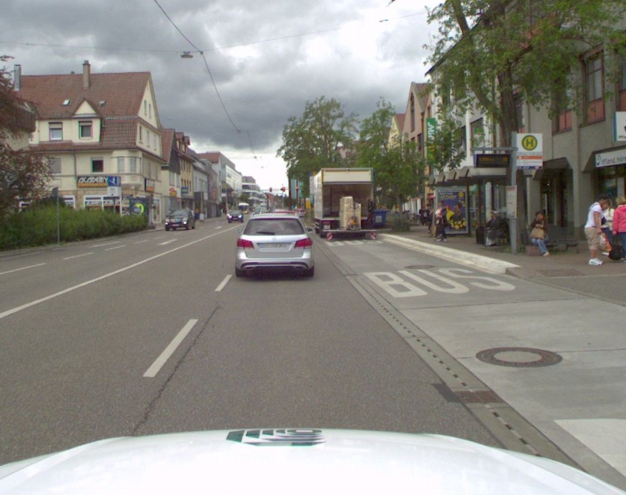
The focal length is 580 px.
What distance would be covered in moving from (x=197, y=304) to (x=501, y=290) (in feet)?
17.2

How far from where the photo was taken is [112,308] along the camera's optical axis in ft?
29.4

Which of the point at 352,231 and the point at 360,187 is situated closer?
the point at 352,231

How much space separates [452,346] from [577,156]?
16703 millimetres

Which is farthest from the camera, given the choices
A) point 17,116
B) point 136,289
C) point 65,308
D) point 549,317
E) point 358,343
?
point 17,116

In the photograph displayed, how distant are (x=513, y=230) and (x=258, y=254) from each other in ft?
26.2

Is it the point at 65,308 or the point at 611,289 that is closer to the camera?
the point at 65,308

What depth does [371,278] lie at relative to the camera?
13.1 metres

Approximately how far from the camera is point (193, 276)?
13.6 metres

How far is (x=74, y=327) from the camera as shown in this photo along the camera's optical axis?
296 inches

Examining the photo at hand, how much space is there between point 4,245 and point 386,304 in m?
20.3

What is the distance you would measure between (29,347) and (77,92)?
54.3 m

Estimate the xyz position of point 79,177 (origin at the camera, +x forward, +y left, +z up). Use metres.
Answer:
(50.88, 21.32, 6.26)

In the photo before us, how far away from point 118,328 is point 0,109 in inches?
755

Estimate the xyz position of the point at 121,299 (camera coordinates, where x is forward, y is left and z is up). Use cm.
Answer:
(986, 335, -88)

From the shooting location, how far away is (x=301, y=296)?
412 inches

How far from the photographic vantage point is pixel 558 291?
33.3ft

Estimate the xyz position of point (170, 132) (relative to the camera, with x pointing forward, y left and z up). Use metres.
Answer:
(70.98, 18.13, 14.26)

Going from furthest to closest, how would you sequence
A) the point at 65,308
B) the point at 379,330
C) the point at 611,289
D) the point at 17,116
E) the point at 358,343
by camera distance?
the point at 17,116
the point at 611,289
the point at 65,308
the point at 379,330
the point at 358,343

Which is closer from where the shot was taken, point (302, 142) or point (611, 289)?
point (611, 289)

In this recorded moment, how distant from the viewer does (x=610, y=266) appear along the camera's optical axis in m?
13.7

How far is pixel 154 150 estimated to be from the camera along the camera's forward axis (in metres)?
59.8

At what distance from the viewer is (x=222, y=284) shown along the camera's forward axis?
1214cm
